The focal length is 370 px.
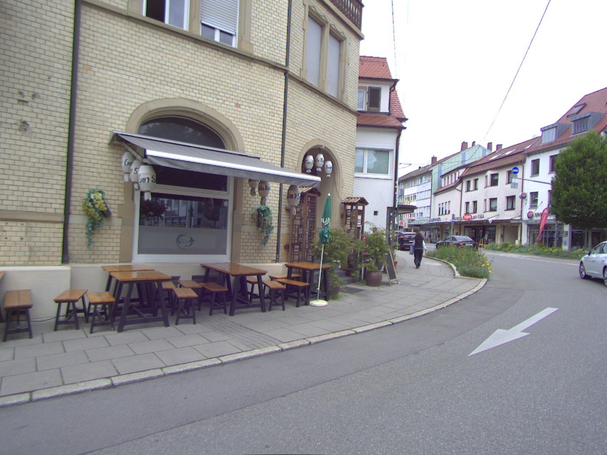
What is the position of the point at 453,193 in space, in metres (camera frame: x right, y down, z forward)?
(20.80, -4.57, 53.09)

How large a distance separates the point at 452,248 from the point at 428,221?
38.8m

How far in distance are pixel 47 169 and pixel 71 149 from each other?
25.8 inches

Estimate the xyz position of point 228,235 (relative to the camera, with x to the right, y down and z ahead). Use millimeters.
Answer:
(-1699, 170, 8370)

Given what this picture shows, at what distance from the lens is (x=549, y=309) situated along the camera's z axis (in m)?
8.01

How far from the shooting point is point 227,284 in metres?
8.34

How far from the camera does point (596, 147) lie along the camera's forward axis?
27.1 m

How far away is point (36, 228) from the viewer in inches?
234

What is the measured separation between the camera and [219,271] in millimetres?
8028

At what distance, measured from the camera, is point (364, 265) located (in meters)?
10.9

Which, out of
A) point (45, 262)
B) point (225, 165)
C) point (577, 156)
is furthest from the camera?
point (577, 156)

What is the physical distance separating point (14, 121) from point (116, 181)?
1783 mm

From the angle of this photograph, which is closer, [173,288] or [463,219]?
[173,288]

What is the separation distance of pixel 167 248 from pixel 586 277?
569 inches

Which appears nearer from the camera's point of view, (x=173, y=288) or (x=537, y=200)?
(x=173, y=288)

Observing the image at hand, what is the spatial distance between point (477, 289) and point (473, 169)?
139 ft

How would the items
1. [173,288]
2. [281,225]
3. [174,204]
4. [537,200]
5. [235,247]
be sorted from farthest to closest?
[537,200] → [174,204] → [281,225] → [235,247] → [173,288]

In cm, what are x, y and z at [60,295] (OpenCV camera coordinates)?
(-403, 109, 602)

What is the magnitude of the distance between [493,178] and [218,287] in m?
49.3

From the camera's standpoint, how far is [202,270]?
7866mm

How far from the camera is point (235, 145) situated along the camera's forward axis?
334 inches

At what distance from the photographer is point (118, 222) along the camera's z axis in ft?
23.0
